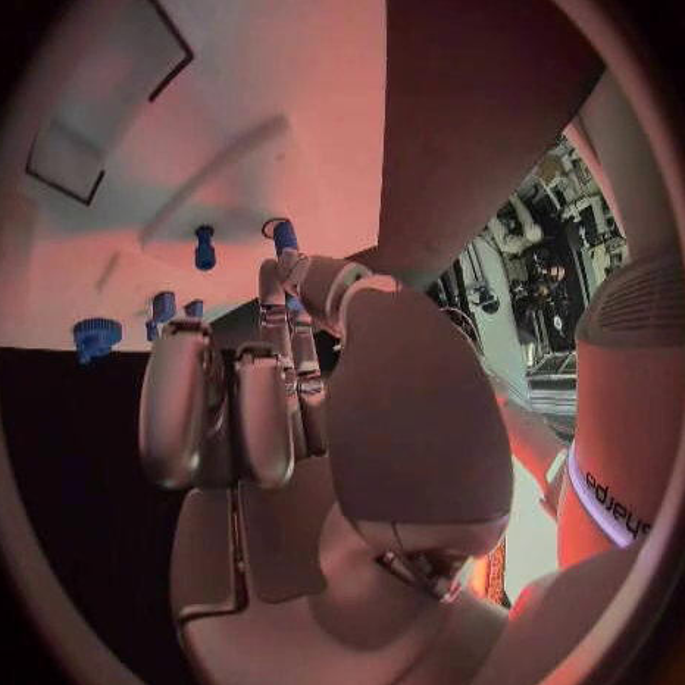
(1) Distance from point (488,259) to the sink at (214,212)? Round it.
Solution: I don't see a sink.
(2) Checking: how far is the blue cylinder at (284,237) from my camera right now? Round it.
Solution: That's 12 cm.
